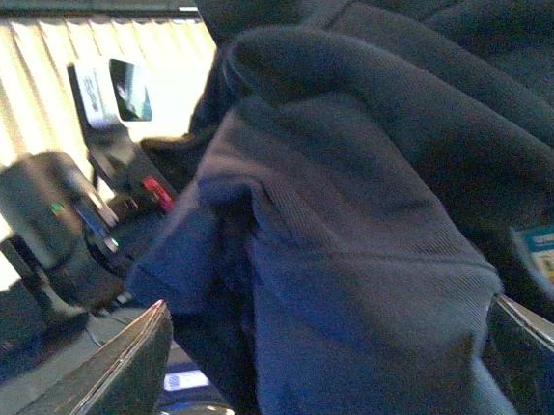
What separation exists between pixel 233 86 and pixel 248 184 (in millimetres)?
69

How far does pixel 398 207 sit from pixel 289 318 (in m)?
0.047

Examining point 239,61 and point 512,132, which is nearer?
point 512,132

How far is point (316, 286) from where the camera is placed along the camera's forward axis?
0.104 meters

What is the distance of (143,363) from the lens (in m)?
0.083

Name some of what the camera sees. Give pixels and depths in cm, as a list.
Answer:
- clothes (365, 272): 9.8 cm

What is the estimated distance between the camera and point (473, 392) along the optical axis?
8.8cm

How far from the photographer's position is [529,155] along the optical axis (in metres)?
0.119

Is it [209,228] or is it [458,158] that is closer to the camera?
[458,158]

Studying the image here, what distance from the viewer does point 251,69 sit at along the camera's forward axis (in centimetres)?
14.7

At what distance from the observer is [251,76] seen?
147 mm

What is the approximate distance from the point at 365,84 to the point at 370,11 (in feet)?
0.095

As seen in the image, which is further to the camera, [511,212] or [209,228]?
[209,228]

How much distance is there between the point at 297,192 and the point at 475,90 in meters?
0.065

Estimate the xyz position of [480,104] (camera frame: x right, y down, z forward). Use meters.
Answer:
(0.063, -0.032, 0.118)

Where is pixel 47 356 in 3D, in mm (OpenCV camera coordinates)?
(-178, 116, 297)

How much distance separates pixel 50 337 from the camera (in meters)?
0.293

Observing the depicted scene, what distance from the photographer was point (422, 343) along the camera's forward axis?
9.0cm
